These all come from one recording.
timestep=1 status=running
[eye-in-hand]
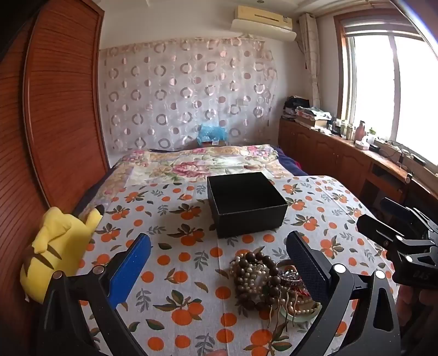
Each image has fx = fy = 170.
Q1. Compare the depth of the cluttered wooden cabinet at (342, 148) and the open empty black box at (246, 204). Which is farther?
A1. the cluttered wooden cabinet

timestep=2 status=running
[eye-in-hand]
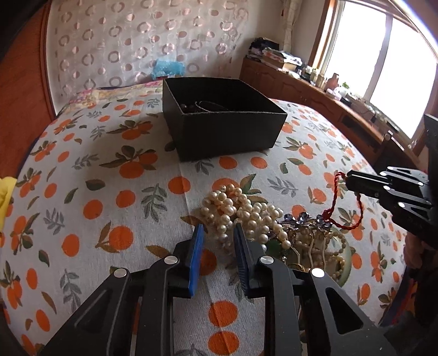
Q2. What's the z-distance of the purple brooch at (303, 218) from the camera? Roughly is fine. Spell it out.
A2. thirteen centimetres

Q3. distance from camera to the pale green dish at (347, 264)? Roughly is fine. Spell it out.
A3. twelve centimetres

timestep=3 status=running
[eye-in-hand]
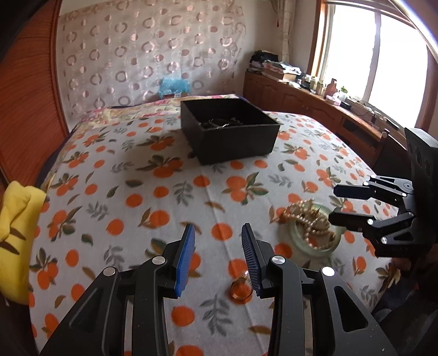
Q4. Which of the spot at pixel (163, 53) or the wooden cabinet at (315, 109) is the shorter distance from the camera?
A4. the wooden cabinet at (315, 109)

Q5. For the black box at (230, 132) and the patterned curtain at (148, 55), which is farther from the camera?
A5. the patterned curtain

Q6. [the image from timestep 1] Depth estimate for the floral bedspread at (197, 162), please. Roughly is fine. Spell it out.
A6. one hundred thirty-two centimetres

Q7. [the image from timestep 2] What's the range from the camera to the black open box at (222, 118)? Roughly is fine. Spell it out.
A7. fifteen centimetres

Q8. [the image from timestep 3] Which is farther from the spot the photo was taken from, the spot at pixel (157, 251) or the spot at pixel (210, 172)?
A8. the spot at pixel (210, 172)

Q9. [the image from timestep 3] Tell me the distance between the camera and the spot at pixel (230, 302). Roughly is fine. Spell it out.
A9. twelve centimetres

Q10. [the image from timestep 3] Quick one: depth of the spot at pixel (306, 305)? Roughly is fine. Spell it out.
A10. eleven centimetres

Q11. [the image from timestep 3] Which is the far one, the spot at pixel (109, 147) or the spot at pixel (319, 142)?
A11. the spot at pixel (319, 142)

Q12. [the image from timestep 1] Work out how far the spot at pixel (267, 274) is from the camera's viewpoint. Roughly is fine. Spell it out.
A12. twenty-two centimetres

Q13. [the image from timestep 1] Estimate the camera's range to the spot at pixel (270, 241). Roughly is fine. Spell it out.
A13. twenty-eight centimetres

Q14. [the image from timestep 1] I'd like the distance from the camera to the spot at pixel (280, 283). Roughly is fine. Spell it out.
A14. nineteen centimetres

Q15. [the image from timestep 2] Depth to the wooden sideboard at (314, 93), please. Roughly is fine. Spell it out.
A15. one hundred eleven centimetres

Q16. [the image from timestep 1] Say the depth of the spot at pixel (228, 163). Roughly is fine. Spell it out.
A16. one hundred twenty-eight centimetres

